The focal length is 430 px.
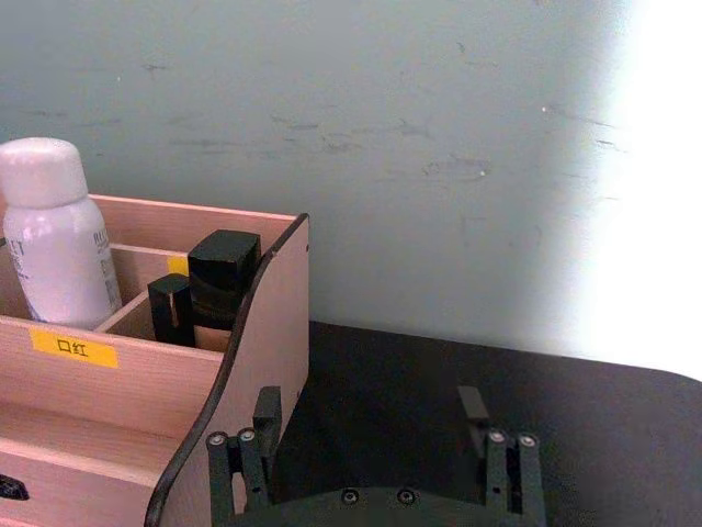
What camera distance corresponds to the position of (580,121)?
32.0 cm

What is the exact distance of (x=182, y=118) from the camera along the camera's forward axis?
14.73 inches

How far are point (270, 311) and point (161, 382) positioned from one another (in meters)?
0.065

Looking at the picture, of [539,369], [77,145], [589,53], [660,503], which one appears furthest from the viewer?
[77,145]

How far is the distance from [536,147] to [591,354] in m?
0.200

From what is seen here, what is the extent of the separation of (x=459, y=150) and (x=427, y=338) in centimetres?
17.1

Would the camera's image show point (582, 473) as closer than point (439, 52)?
Yes

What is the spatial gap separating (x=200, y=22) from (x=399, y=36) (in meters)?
0.158

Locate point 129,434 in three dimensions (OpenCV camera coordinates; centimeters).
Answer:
(-11.9, 9.3, 23.5)

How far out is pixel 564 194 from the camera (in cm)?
34.4

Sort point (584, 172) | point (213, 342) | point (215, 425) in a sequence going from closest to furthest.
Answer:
point (215, 425) < point (213, 342) < point (584, 172)

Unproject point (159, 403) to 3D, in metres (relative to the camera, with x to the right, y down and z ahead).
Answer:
(-0.098, 0.072, 0.223)

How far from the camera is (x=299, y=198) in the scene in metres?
0.386

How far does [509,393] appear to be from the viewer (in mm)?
339

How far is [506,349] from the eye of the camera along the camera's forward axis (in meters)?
0.391

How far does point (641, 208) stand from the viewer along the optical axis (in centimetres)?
33.7

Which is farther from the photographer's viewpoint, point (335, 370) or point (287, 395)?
point (335, 370)

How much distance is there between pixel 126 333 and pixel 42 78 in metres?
0.288

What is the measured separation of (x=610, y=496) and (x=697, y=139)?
0.255m

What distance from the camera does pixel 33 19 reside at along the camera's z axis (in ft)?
1.186

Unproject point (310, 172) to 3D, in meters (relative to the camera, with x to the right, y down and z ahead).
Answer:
(-0.032, -0.079, 0.374)

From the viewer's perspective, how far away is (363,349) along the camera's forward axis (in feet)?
1.253

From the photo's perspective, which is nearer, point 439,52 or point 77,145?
point 439,52
